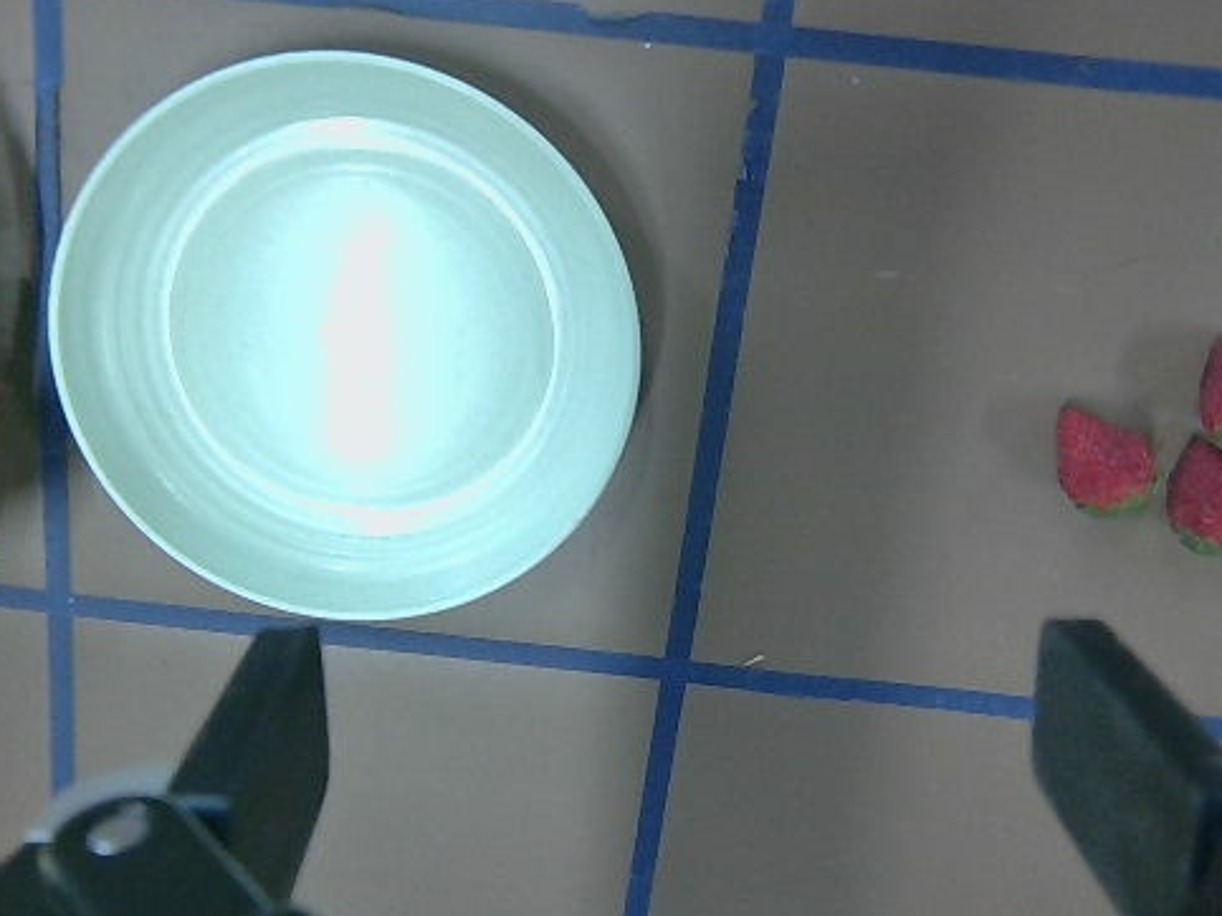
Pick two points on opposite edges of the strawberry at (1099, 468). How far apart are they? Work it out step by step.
Real size: about 3.0 cm
Opposite edges: (1083, 507), (1117, 425)
Size in pixels = sqrt((1117 - 1083)^2 + (507 - 425)^2) = 89 px
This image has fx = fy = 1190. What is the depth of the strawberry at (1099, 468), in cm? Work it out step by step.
Distance from the camera = focal length * real size / size in pixels = 1190 * 3.0 / 89 = 40.1 cm
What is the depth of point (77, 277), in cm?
39.3
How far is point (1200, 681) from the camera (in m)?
0.453
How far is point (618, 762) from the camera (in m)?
0.471
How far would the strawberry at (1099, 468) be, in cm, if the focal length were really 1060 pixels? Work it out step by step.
Distance from the camera = focal length * real size / size in pixels = 1060 * 3.0 / 89 = 35.7 cm
